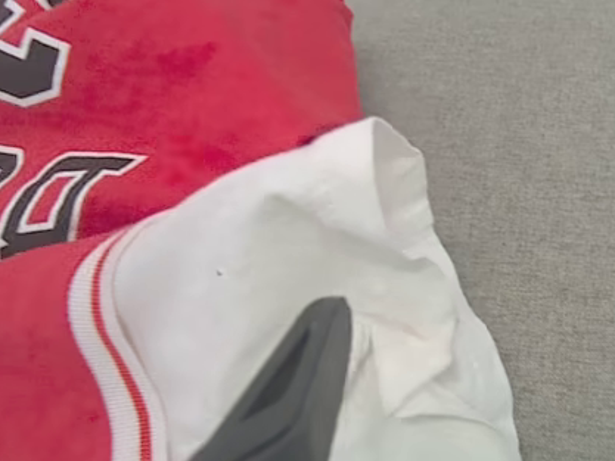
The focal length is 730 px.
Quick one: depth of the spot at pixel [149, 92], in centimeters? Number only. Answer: 24.8
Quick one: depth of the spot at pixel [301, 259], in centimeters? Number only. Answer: 16.8
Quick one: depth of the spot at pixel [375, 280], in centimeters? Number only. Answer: 17.2
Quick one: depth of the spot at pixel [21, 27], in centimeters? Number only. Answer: 25.6
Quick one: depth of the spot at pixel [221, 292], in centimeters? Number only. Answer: 17.0
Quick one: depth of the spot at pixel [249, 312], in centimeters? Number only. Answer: 16.8
